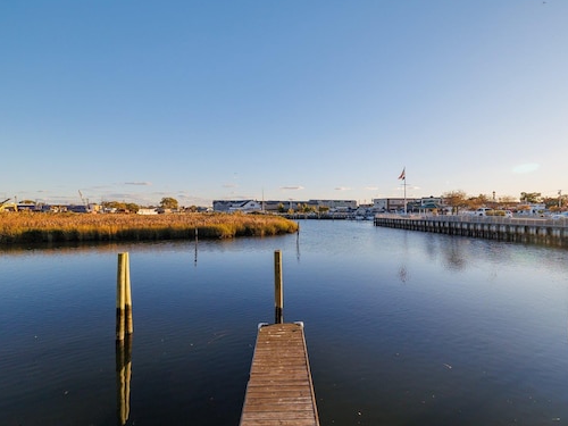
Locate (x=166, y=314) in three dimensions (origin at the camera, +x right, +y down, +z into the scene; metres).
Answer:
(-4.67, 4.05, 14.05)

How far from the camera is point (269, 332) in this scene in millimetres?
10296

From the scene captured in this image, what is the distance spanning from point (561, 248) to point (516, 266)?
14.3 m

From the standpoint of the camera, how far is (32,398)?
7.96 m

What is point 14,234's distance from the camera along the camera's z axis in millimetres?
37760

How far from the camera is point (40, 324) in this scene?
12.9 meters

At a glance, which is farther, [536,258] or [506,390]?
[536,258]

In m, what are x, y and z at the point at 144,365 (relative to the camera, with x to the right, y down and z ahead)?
(-3.73, 4.10, 9.49)

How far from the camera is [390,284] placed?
19.4 meters

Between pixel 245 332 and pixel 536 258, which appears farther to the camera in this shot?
pixel 536 258

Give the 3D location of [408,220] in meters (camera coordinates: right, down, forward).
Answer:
(26.52, 1.79, 72.92)

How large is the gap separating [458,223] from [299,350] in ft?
173

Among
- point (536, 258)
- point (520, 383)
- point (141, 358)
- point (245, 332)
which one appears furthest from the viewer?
point (536, 258)

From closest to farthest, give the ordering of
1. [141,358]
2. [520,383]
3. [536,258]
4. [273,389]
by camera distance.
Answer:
[273,389]
[520,383]
[141,358]
[536,258]

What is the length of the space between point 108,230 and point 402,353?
3981 cm

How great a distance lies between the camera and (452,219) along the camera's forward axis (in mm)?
56263

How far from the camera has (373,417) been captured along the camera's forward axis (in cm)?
698

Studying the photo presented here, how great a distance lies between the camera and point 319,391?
8062 millimetres

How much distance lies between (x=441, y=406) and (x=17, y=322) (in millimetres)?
14393

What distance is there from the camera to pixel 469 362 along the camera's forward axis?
938cm

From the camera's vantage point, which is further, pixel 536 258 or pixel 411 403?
pixel 536 258

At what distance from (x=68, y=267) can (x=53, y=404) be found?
18977mm

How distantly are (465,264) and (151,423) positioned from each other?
24840 millimetres
